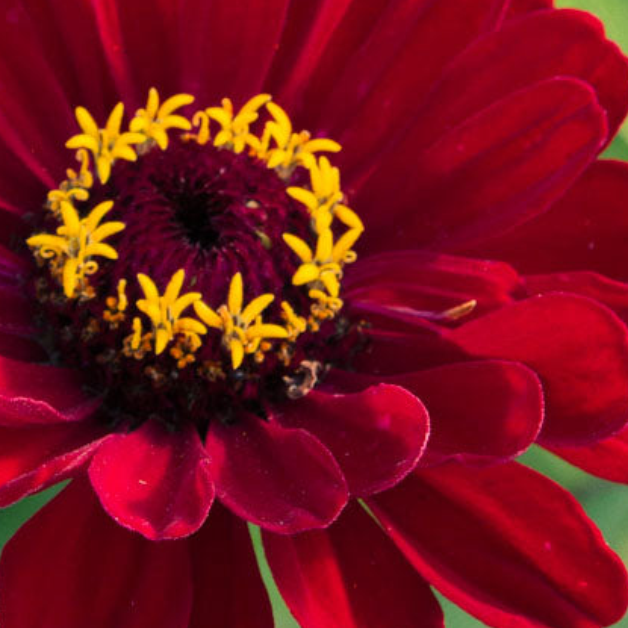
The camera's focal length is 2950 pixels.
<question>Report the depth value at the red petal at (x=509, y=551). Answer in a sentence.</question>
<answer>The range from the camera to the red petal at (x=509, y=551) is 8 in.</answer>
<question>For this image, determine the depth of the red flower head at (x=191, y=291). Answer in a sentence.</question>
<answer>The depth of the red flower head at (x=191, y=291) is 8 in.</answer>
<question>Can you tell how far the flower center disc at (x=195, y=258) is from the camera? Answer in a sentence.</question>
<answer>Seen from the camera, the flower center disc at (x=195, y=258) lies at a depth of 8 in.</answer>
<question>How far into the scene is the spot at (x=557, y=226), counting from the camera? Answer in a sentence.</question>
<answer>From the viewpoint of this photo, the spot at (x=557, y=226) is 8 in away.</answer>
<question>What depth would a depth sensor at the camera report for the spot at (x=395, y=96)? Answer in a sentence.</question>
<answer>The spot at (x=395, y=96) appears at a camera distance of 8 in.</answer>
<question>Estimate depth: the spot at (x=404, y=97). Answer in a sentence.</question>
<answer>From the viewpoint of this photo, the spot at (x=404, y=97) is 8 in away.</answer>
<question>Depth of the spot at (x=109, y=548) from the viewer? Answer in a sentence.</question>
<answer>The distance from the camera to the spot at (x=109, y=548) is 8 in.</answer>
